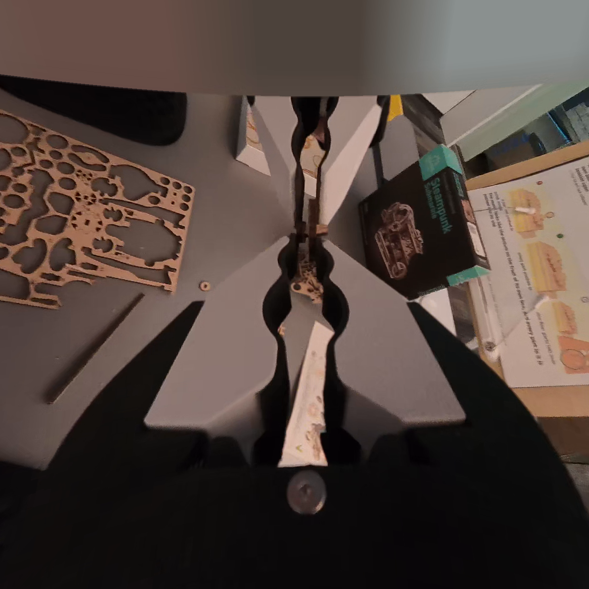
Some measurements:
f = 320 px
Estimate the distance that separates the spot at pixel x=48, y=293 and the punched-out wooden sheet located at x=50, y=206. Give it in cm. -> My estimate is 7.8 centimetres.
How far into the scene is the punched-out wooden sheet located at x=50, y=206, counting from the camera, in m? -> Maybe 0.286 metres.
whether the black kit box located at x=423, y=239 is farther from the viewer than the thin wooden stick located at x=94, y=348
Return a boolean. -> true
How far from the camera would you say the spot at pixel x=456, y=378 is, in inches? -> It's about 2.8 inches away.
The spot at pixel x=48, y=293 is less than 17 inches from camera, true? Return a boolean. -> true
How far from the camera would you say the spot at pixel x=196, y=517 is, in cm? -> That's 5.2 centimetres.
